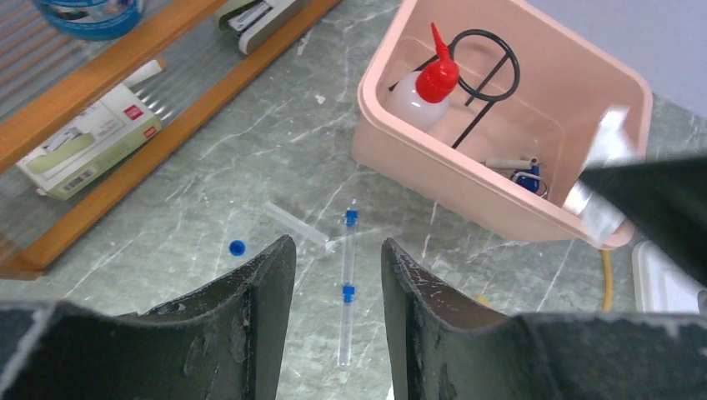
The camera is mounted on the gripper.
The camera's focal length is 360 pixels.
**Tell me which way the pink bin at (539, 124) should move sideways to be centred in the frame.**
left

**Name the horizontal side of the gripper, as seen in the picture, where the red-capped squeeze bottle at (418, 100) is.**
right

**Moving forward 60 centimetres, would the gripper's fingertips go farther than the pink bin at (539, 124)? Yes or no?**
yes

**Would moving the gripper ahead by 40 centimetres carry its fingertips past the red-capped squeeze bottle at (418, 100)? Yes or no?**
yes

